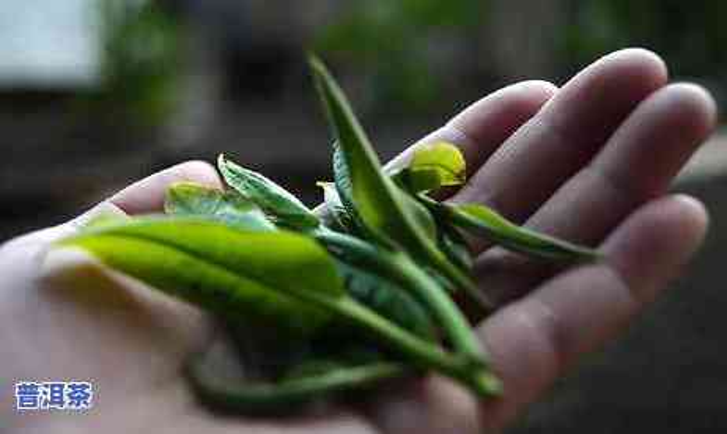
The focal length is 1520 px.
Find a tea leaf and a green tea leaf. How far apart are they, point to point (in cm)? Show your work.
Tea leaf: at (224, 268), depth ≈ 33.3 cm
Green tea leaf: at (389, 203), depth ≈ 35.2 cm
Gap in the image plane ≈ 3.9 cm
Depth gap = 35.2 - 33.3 = 1.9 cm
Distance = √(gap in the image plane² + depth gap²) = √(3.9² + 1.9²) = 4.3 cm
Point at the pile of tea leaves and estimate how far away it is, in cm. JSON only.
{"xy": [328, 271], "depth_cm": 33.1}
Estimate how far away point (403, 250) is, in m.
0.353
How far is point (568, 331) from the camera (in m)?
0.327
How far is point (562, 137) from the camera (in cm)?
37.8
